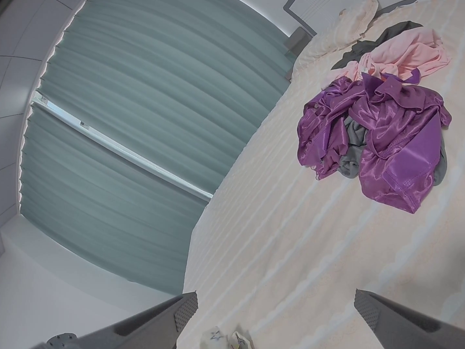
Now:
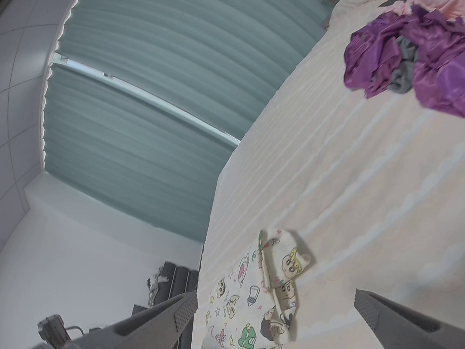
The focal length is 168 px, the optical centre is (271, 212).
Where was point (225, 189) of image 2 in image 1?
[197, 250]
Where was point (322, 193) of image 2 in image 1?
[278, 284]
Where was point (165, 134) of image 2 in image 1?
[138, 188]
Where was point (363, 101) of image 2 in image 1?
[315, 182]
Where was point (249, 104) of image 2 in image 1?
[219, 157]
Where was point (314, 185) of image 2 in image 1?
[272, 272]
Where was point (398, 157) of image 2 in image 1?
[343, 257]
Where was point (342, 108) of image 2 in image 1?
[297, 187]
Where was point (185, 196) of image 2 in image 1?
[160, 249]
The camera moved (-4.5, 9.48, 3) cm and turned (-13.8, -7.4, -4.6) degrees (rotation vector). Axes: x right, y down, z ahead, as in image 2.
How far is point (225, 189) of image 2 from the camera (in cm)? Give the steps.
Same point in image 1: (197, 250)
Lens distortion: too large to triangulate
Estimated depth ≈ 100.6 cm
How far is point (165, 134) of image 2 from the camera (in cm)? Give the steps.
Same point in image 1: (138, 188)
Lens distortion: too large to triangulate
Estimated depth ≈ 142.7 cm
